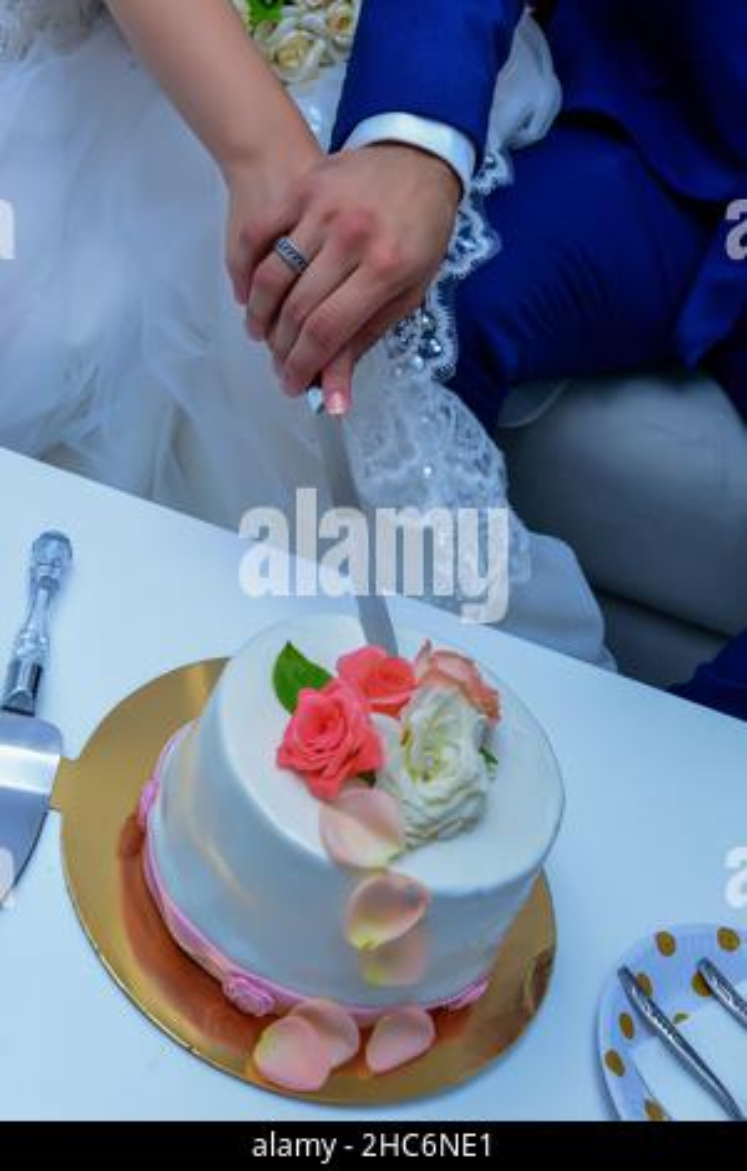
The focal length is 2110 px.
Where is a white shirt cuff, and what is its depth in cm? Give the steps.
Position in the image: (422, 140)
Endpoints: (359, 123), (476, 158)
Apparent span = sqrt((476 - 359)^2 + (158 - 123)^2) = 122 px
Actual span ≈ 7.9 cm
Distance from the camera = focal length * actual span / apparent span = 2110 * 7.9 / 122 = 136.6 cm
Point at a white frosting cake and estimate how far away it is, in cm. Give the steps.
Position in the image: (290, 865)
Endpoints: (155, 801), (529, 890)
Apparent span = sqrt((529 - 155)^2 + (890 - 801)^2) = 384 px
Actual span ≈ 18.7 cm
Distance from the camera = focal length * actual span / apparent span = 2110 * 18.7 / 384 = 102.8 cm
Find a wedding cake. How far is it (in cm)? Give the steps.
Position in the image: (349, 840)
Endpoints: (290, 1085), (399, 636)
Apparent span = sqrt((399 - 290)^2 + (1085 - 636)^2) = 462 px
Actual span ≈ 22.4 cm
Distance from the camera = focal length * actual span / apparent span = 2110 * 22.4 / 462 = 102.3 cm
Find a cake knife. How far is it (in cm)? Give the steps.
Position in the image: (349, 499)
Endpoints: (317, 389), (389, 654)
Apparent span = sqrt((389 - 317)^2 + (654 - 389)^2) = 275 px
Actual span ≈ 18.5 cm
Distance from the camera = focal length * actual span / apparent span = 2110 * 18.5 / 275 = 141.9 cm
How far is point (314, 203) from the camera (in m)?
1.264
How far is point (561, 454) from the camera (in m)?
1.673
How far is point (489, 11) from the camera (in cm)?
144.3
